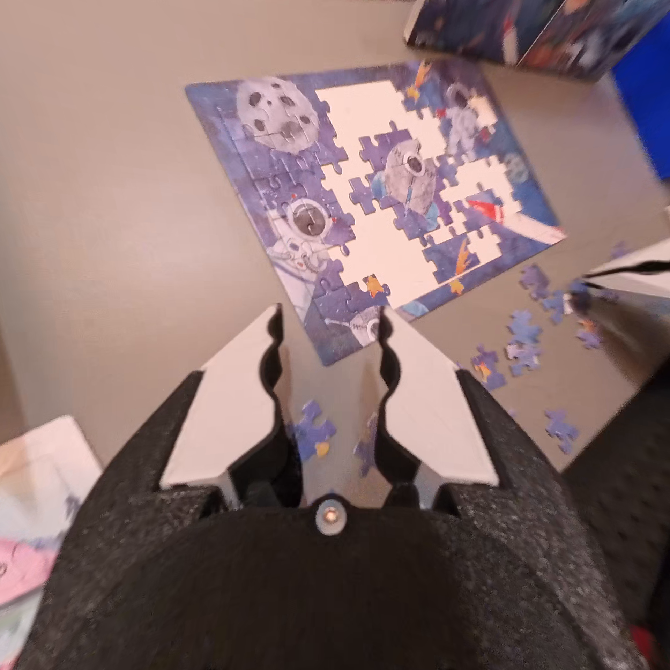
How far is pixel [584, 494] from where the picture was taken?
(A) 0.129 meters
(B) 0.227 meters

B

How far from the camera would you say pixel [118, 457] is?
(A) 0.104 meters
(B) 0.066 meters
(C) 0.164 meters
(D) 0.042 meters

B

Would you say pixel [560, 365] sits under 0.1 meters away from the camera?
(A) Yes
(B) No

B

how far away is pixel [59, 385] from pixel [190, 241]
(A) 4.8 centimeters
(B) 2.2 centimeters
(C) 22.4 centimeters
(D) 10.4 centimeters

D

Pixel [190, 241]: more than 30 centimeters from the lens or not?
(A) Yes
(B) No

B

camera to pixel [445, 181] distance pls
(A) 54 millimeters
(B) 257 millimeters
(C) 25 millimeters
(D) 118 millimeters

B

